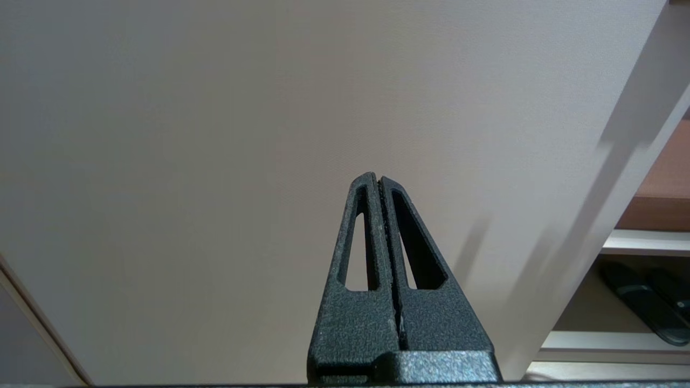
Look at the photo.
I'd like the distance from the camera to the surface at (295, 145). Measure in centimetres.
44.0 cm.
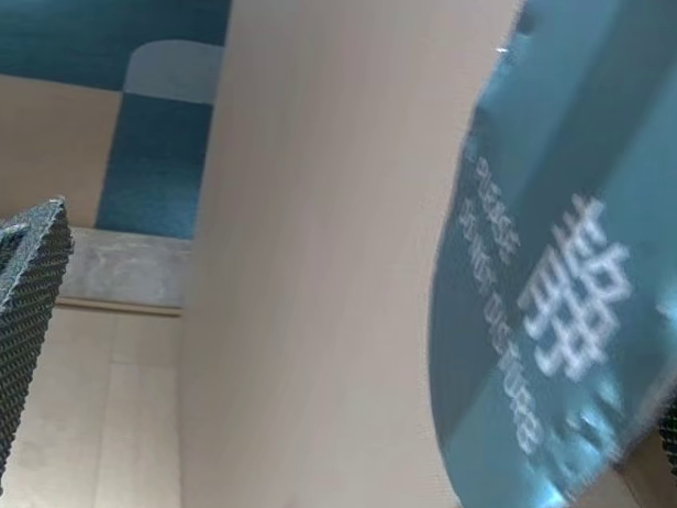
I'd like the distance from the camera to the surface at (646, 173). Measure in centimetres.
9.3 cm.
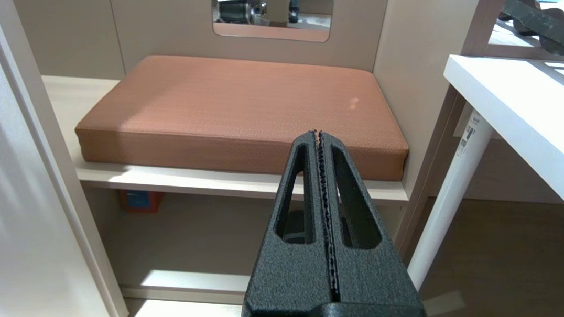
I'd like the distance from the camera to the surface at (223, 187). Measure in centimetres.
67.4 cm.
